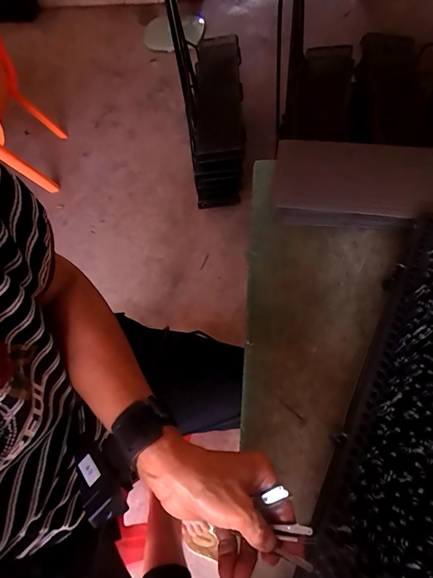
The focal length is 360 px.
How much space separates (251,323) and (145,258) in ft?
2.699

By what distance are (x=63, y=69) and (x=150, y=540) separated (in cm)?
203.3

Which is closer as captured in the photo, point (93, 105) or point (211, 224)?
point (211, 224)

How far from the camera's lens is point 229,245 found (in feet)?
3.971

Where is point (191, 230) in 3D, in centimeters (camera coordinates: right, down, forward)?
(-8.8, -20.4, 124.5)

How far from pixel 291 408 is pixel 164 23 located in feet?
5.901

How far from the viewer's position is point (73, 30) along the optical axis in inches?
68.57

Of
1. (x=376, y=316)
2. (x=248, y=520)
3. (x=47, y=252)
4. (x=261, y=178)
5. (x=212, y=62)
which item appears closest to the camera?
(x=248, y=520)

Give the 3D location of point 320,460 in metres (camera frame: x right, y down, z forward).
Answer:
(0.115, 0.189, 0.393)

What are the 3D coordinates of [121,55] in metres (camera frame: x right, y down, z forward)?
(-0.454, -1.112, 1.694)

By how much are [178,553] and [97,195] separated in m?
1.165

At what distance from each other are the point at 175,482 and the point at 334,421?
0.223m

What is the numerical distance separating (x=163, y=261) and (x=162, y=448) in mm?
967

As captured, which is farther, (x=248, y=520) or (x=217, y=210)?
(x=217, y=210)

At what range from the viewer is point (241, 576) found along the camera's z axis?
27.9cm

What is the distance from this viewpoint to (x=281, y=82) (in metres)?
0.972

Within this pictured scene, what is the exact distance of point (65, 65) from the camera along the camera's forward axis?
177.3 centimetres

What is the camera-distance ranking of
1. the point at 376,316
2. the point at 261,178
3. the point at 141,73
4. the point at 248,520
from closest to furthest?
the point at 248,520
the point at 376,316
the point at 261,178
the point at 141,73

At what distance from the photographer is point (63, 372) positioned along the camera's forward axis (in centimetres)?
32.6

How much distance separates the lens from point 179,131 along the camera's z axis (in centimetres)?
149.3

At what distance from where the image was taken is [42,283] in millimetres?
292

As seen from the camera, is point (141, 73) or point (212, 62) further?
point (141, 73)

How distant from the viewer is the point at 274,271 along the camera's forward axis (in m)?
0.508
